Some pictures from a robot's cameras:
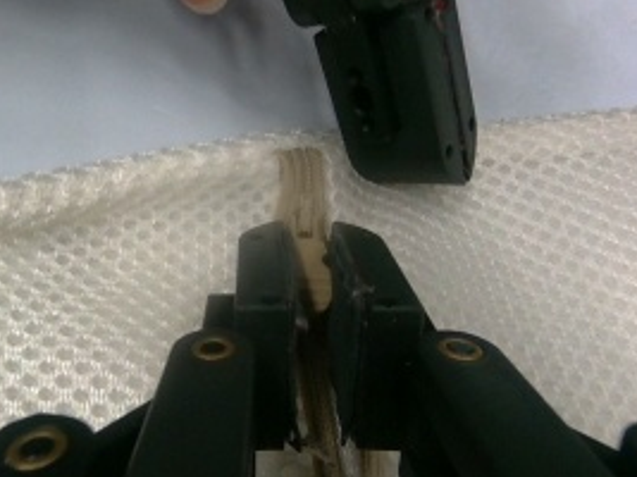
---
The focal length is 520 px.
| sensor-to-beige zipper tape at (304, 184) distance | 10.5 centimetres. |
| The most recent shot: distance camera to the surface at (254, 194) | 10.5 centimetres. |
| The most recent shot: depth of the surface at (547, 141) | 13.7 centimetres. |
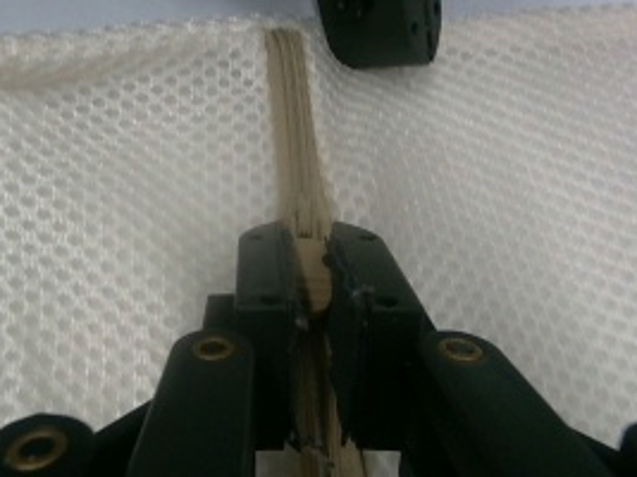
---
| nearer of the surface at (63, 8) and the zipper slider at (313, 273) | The zipper slider at (313, 273). |
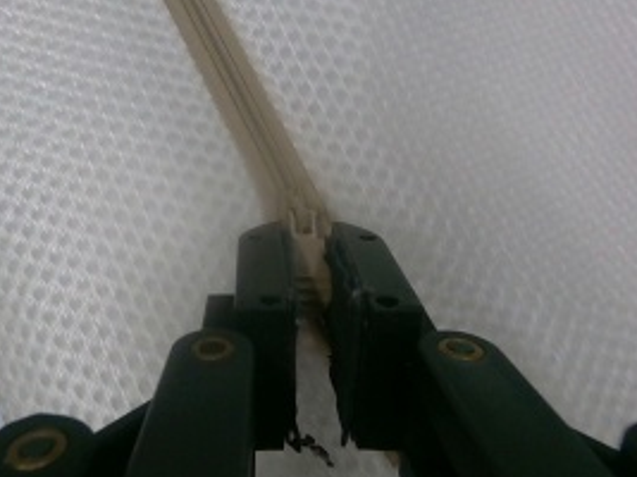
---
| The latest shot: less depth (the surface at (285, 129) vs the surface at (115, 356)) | The surface at (115, 356). |
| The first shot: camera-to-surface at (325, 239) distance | 9.9 centimetres. |
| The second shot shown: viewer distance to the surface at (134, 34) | 12.0 centimetres. |
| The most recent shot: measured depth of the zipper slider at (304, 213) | 10.8 centimetres. |
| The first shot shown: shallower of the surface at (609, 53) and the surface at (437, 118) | The surface at (437, 118). |
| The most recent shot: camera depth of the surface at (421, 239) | 11.4 centimetres. |
